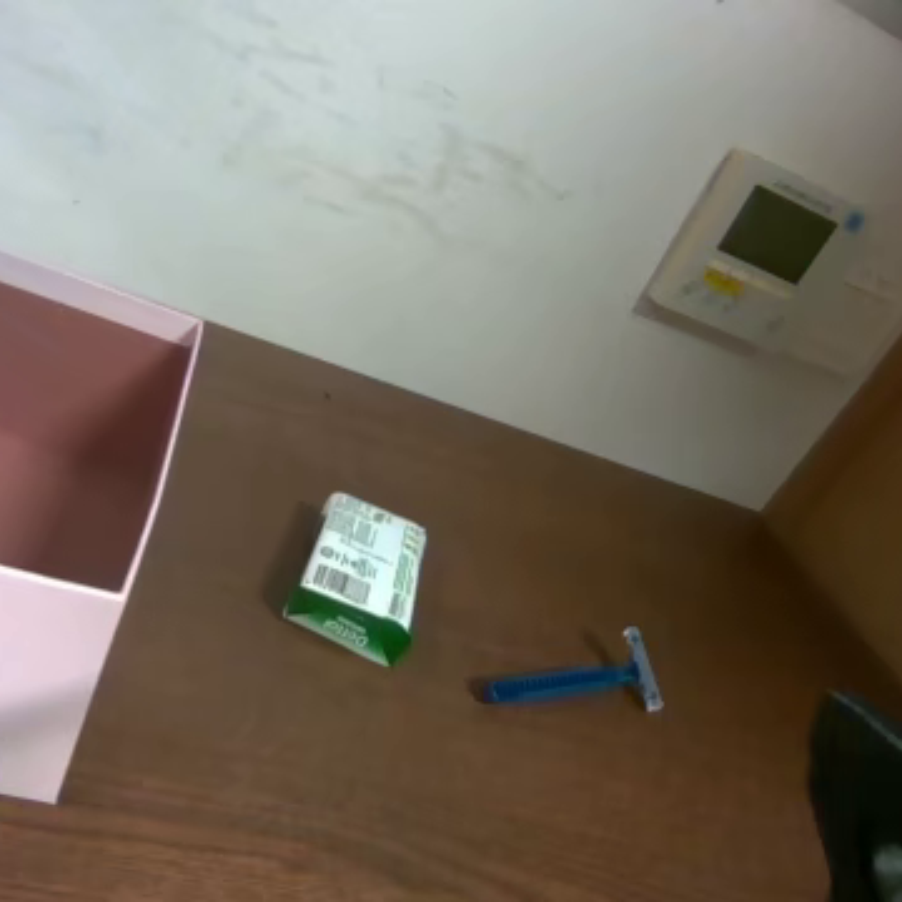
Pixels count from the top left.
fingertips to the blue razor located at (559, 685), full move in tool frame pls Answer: 0.090 m right, 0.203 m down, 0.247 m forward.
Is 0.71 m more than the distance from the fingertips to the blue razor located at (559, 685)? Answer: Yep.
